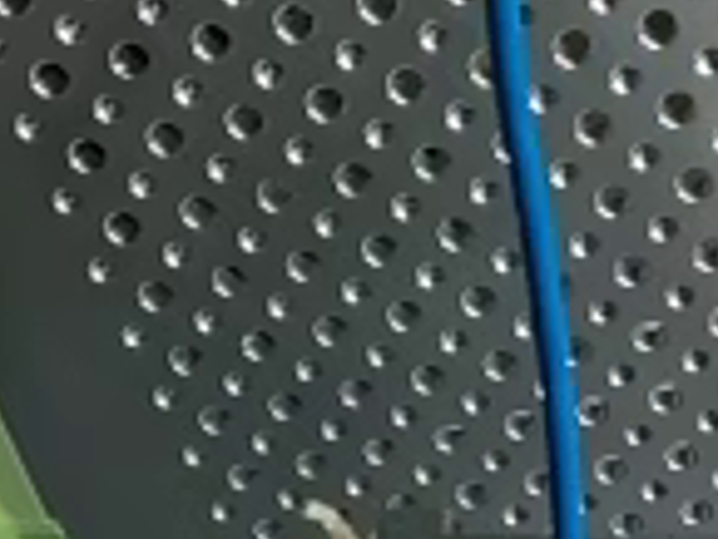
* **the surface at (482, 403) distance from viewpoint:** 0.399 metres
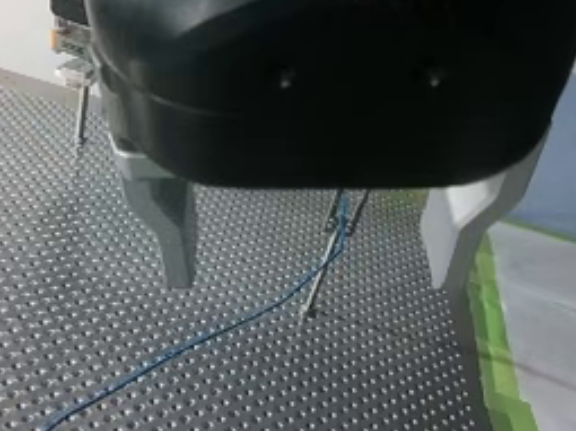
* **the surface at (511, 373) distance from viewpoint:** 0.761 metres
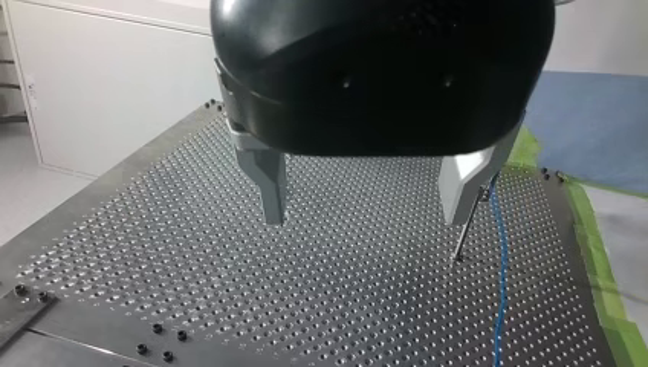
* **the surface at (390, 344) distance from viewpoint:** 0.547 metres
